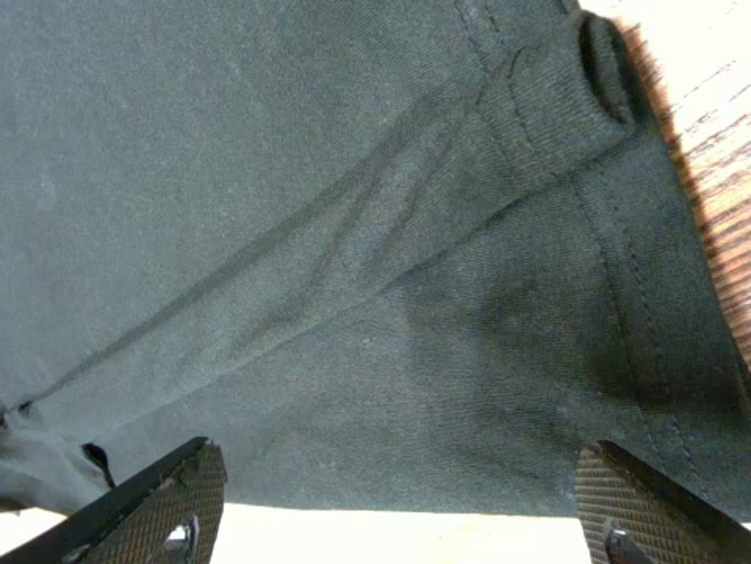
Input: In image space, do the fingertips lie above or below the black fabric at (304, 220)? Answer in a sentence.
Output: In the image, the fingertips are below the black fabric at (304, 220).
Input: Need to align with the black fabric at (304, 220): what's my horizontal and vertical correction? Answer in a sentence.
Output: The sideways and vertical offset from the gripper's axis to the black fabric is 3 cm left and 2 cm up.
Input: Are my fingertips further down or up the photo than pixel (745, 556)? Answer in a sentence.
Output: The fingertips are further up in the photo.
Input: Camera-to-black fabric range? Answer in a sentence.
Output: The camera sees the black fabric at a depth of 16 cm.
